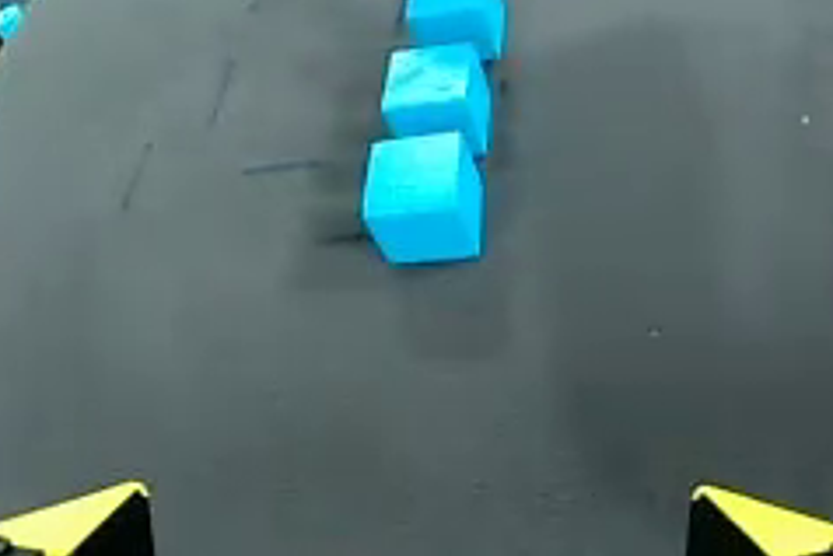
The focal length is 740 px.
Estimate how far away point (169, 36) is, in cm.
37.3
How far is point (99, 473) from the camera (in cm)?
23.1
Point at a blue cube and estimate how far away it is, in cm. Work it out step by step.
Location: (425, 180)
Edge pixels: (421, 138), (421, 260)
Size in pixels = 260 - 138 = 122 px
Real size: about 3.9 cm
Distance = focal length * real size / size in pixels = 740 * 3.9 / 122 = 23.7 cm
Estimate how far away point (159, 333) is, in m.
0.259
